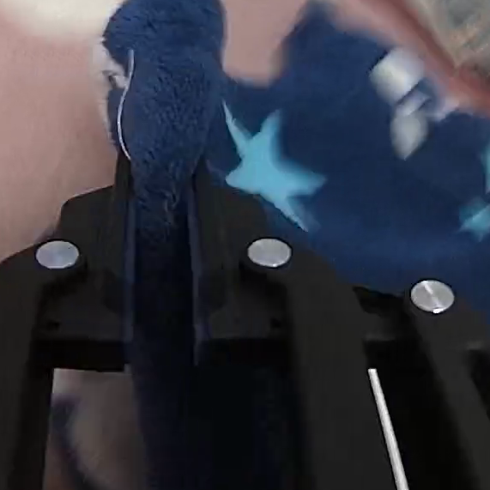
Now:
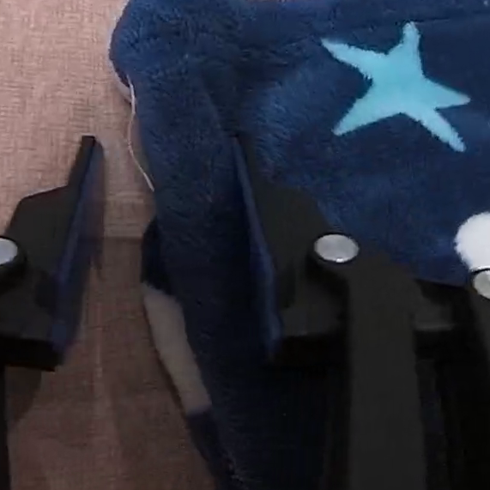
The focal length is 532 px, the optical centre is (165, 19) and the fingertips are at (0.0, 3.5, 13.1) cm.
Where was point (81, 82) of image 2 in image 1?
out of view
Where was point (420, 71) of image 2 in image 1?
[281, 153]
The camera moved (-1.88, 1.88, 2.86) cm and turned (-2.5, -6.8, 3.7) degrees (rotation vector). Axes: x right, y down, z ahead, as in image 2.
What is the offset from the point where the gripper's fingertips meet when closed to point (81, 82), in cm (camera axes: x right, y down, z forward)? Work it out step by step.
Same point in image 1: out of view, so can't triangulate
Depth ≈ 13.9 cm
Right of the camera = (x - centre x) * depth / focal length = (81 - 165) * 13.9 / 532 = -2.2 cm
Down from the camera = (y - centre y) * depth / focal length = (82 - 19) * 13.9 / 532 = 1.6 cm
From the fingertips = (right, down, depth) - fingertips = (-2.2, 1.6, 13.9) - (0.0, 3.5, 13.1) = (-2.2, -1.9, 0.8) cm
Between the fingers? maybe
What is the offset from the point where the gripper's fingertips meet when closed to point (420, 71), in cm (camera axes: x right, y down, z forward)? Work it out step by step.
Same point in image 1: (281, 153)
Lens distortion: too large to triangulate
Depth ≈ 14.8 cm
Right of the camera ≈ 7.8 cm
Down from the camera ≈ 1.6 cm
From the fingertips = (right, down, depth) - fingertips = (7.8, 1.6, 14.8) - (0.0, 3.5, 13.1) = (7.8, -1.9, 1.7) cm
Between the fingers? no
